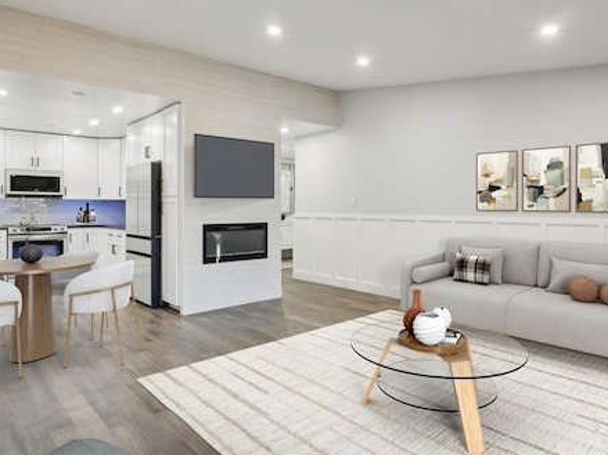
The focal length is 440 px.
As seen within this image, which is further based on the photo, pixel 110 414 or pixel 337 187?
pixel 337 187

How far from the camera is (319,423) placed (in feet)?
8.50

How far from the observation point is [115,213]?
26.0 ft

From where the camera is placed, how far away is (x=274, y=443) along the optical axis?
2.40 m

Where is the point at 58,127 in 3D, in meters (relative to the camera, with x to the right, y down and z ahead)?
(-3.51, -1.45, 6.42)

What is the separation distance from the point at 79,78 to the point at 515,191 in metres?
4.50

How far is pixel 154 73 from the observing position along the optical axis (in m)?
4.44

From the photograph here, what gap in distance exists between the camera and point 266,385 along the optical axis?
10.2 feet

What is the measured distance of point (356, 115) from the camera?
6094mm

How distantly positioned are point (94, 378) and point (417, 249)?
3.74m

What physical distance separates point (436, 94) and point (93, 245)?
223 inches

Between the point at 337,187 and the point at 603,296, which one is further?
the point at 337,187

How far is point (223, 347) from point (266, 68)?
316cm

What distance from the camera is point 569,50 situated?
378 cm

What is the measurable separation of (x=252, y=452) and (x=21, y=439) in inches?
49.4

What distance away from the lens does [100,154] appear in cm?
735

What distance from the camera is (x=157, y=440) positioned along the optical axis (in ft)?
8.08

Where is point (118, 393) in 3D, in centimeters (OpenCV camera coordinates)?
(-122, 109, 304)

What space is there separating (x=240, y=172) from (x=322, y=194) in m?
1.86

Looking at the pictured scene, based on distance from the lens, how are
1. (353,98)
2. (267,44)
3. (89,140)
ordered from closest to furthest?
(267,44), (353,98), (89,140)

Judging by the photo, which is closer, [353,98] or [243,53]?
[243,53]

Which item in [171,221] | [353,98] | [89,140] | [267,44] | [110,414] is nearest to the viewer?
[110,414]

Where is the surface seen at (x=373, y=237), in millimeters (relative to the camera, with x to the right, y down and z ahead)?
(961, 122, 5963)
